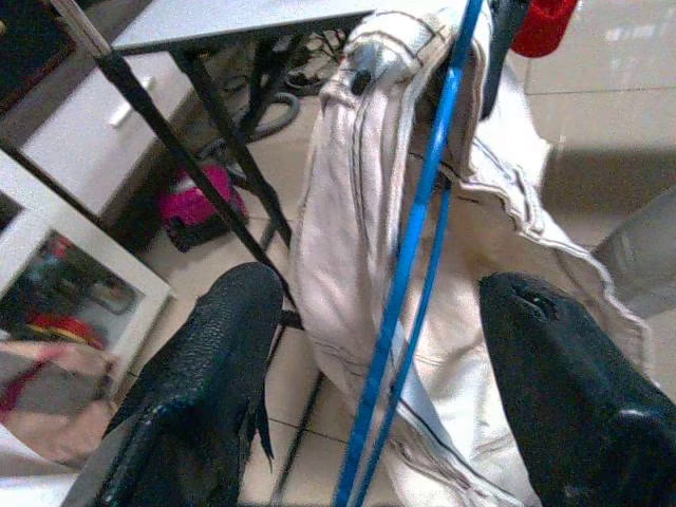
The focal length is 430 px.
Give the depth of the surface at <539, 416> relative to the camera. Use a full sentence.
The depth of the surface at <539, 416> is 3 in.
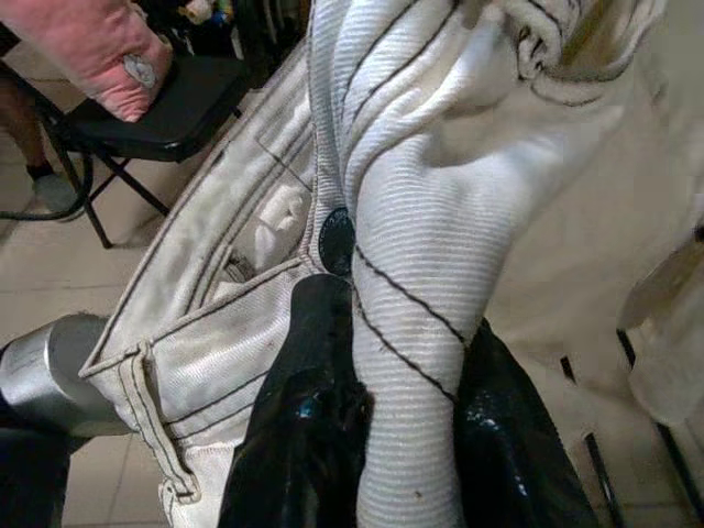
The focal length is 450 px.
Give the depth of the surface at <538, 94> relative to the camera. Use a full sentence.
The depth of the surface at <538, 94> is 3 in.
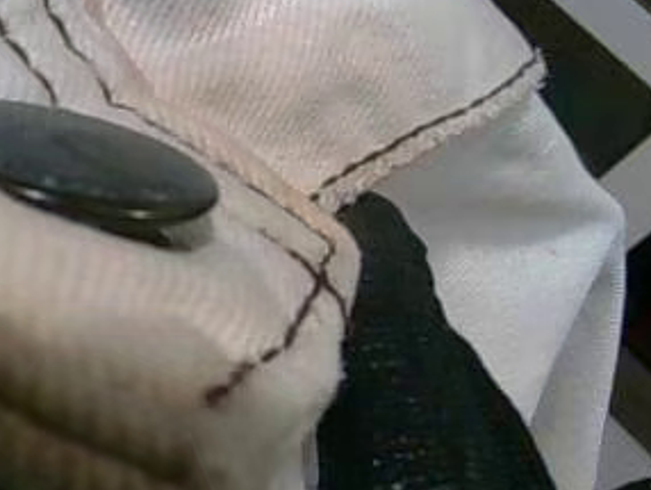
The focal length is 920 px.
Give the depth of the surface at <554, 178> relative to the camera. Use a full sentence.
The depth of the surface at <554, 178> is 5 in.
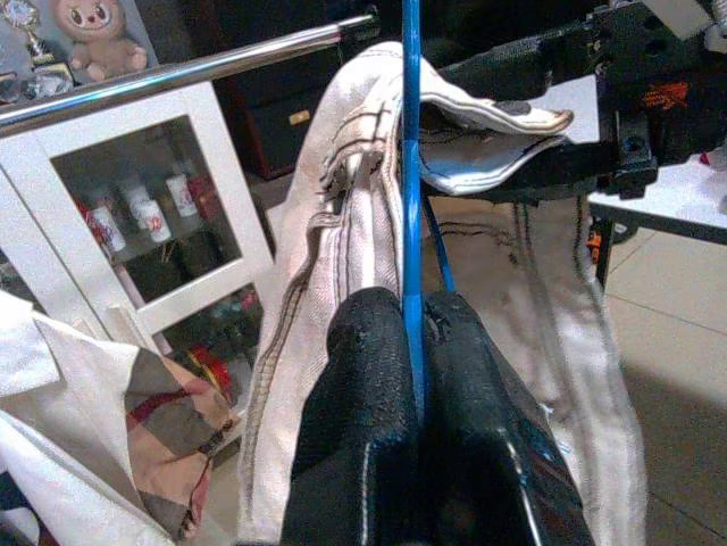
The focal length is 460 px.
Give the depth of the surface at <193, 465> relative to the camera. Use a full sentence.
The depth of the surface at <193, 465> is 17 in.
